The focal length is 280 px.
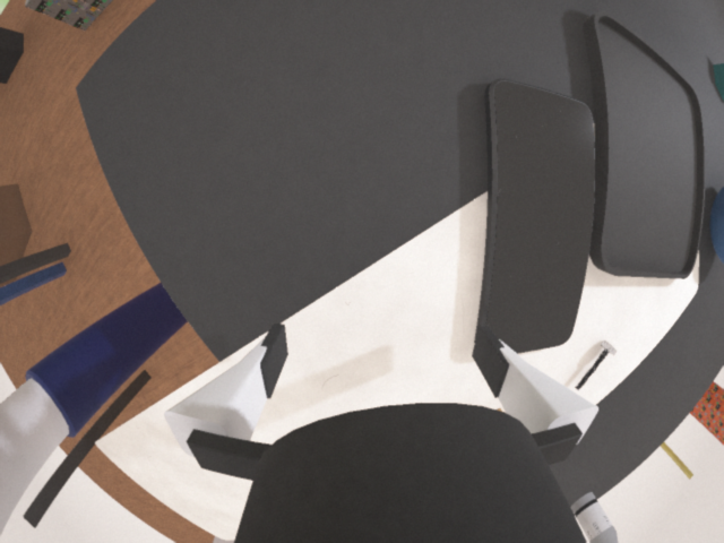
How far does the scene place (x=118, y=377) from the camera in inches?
9.50

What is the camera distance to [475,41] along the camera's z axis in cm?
10.0

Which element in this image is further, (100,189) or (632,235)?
(100,189)

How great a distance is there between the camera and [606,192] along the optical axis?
0.11 m

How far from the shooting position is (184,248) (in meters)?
0.12

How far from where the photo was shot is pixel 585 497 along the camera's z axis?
23.8cm

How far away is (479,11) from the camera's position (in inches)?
3.70

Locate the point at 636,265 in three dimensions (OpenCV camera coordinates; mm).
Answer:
(190, -4, 132)

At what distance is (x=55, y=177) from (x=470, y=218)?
1.87 m

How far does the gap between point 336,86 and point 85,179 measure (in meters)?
1.54

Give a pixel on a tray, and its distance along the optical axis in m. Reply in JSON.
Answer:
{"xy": [641, 157], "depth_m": 0.111}

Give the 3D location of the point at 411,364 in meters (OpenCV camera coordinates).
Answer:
(0.026, 0.050, 0.146)

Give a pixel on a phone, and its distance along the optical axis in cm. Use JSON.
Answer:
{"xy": [536, 214], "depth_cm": 11.7}

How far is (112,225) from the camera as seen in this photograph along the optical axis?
917 mm

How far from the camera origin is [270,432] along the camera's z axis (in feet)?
0.53

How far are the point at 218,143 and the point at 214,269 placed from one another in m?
0.06

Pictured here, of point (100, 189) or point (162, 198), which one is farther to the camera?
point (100, 189)

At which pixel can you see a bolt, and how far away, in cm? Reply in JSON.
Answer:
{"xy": [602, 355], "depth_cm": 14.5}

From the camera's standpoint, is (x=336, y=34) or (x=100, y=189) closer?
(x=336, y=34)

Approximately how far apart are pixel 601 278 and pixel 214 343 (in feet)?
0.78
